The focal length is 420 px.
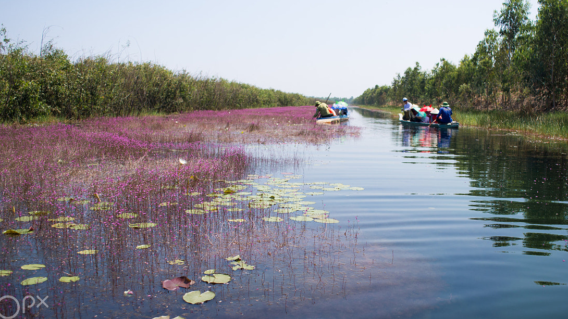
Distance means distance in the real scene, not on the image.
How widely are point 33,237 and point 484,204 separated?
21.7ft

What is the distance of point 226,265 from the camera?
4.37 metres

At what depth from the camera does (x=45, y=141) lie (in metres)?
11.6

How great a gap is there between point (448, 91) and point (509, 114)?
84.9 ft

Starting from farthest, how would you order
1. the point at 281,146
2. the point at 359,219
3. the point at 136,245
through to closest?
the point at 281,146 > the point at 359,219 > the point at 136,245

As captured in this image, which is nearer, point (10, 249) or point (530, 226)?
point (10, 249)

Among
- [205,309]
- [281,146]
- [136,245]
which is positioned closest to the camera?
[205,309]

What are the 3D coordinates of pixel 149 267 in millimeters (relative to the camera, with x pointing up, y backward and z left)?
(-1044, -4317, 1287)

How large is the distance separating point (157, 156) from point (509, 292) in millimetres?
9148

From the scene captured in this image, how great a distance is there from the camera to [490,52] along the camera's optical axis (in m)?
39.6

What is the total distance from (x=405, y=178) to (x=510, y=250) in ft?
16.3

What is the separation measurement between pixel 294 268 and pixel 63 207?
3.69 m

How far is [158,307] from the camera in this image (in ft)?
11.6

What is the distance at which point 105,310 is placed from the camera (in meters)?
3.46

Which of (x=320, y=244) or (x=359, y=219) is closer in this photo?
(x=320, y=244)

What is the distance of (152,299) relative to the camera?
144 inches

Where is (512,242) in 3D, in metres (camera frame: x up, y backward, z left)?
(-1.06, -5.03, -2.90)

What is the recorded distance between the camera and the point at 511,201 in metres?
7.25

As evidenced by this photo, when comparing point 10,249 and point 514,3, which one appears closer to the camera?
point 10,249

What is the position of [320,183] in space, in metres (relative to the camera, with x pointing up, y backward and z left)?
(-0.51, -8.81, -0.80)

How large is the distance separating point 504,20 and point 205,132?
31780 mm

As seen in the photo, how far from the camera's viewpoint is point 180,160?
9777 mm

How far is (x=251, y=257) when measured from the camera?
458 centimetres
